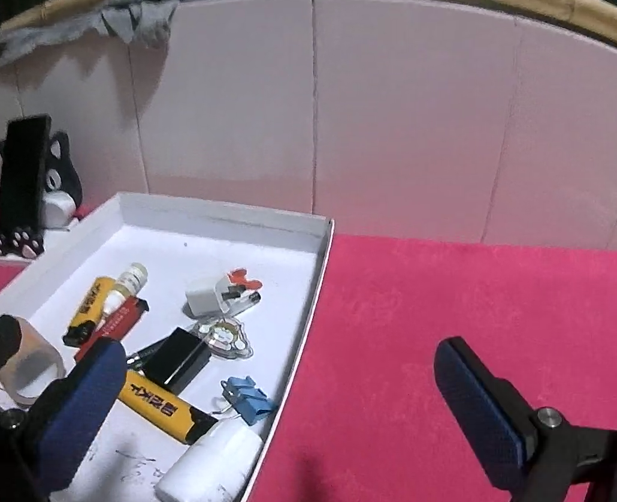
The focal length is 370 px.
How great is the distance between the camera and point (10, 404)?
0.191 m

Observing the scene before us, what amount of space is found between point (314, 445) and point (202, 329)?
4.65 inches

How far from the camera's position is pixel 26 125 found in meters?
0.321

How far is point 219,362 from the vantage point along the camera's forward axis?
25.6 cm

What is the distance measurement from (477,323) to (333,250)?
0.534 ft

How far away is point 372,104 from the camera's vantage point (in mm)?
329

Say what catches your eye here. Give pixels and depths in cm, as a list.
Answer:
- white bottle (211,473): 15.5 cm

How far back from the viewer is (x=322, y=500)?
0.575 feet

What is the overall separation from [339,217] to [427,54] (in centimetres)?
19.3

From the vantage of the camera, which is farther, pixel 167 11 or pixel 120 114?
pixel 120 114

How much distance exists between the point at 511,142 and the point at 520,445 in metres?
0.346

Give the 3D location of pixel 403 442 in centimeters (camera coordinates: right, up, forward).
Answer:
(6.2, -12.1, 20.6)

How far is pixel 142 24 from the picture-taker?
0.278m

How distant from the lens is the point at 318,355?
268 mm

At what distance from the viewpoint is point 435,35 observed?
28.5 centimetres

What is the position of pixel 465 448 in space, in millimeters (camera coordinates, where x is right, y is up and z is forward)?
(103, -127, 197)

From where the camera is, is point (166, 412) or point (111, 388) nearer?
point (111, 388)

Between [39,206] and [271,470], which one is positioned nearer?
[271,470]
